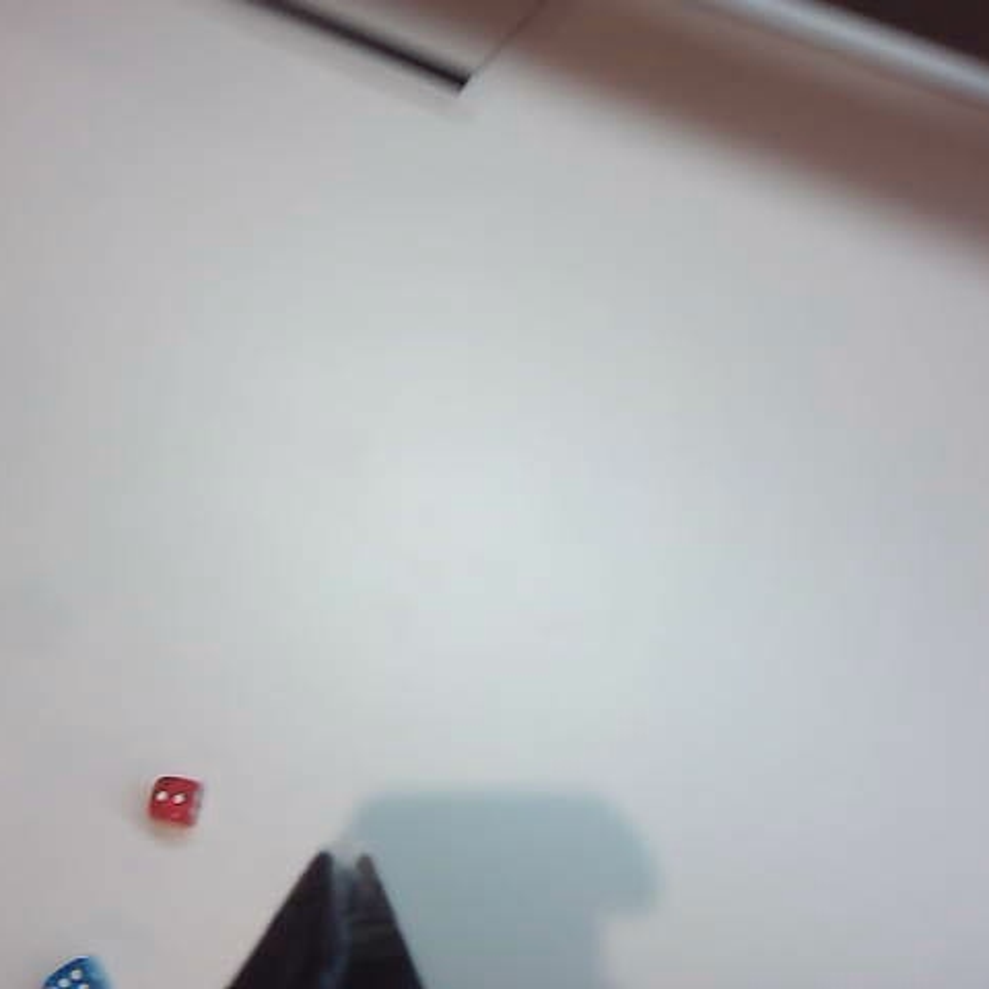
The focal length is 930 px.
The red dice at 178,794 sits 192 millimetres from the gripper's fingertips.
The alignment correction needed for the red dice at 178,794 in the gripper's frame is 66 millimetres left and 133 millimetres down.
